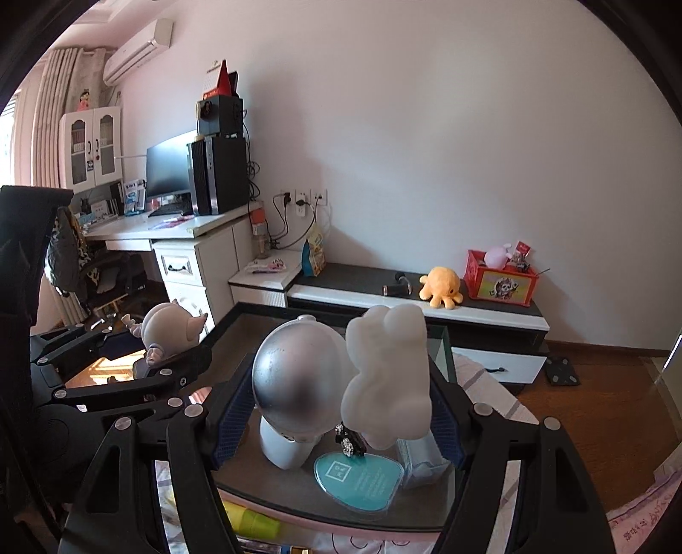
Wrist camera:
The picture puts the teal oval card at (358, 480) at a depth of 16 cm.
The picture puts pixel (385, 503) at a depth of 14 cm.
The picture puts pixel (298, 515) at a depth of 13 cm.
The picture puts pixel (156, 378) at a depth of 10 cm.
The picture puts pixel (173, 191) at a depth of 127 cm.
